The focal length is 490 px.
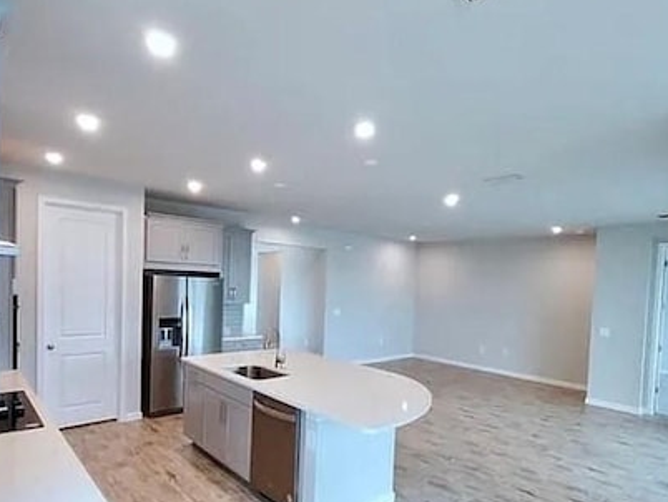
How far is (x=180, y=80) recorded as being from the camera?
8.15 feet

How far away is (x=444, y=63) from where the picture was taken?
2.13 metres

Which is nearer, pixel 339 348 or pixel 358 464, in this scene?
pixel 358 464

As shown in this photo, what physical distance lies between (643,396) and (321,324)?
503 centimetres

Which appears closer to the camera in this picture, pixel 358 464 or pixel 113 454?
pixel 358 464

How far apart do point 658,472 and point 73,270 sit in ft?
19.1

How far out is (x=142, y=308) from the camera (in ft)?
17.5

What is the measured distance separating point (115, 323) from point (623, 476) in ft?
16.8

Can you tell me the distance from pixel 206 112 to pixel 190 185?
7.89 feet

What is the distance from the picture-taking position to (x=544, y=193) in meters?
4.61

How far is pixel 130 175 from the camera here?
15.8ft

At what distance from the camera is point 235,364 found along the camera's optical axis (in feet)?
13.6

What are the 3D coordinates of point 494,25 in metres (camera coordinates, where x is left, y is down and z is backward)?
(-0.58, -0.80, -1.81)

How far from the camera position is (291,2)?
1.76 m

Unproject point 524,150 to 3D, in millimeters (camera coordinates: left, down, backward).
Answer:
(-1292, -666, -3301)

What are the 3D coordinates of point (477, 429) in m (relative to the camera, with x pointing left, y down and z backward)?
(-1.62, 2.01, -5.21)

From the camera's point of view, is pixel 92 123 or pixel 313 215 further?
pixel 313 215

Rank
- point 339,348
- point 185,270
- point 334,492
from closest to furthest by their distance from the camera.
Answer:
point 334,492, point 185,270, point 339,348

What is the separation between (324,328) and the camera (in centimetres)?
851

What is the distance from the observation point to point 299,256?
30.0ft

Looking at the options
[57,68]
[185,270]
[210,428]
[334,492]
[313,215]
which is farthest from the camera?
[313,215]

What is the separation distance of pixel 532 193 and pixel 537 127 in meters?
1.95

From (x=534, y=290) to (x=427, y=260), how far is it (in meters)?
2.49
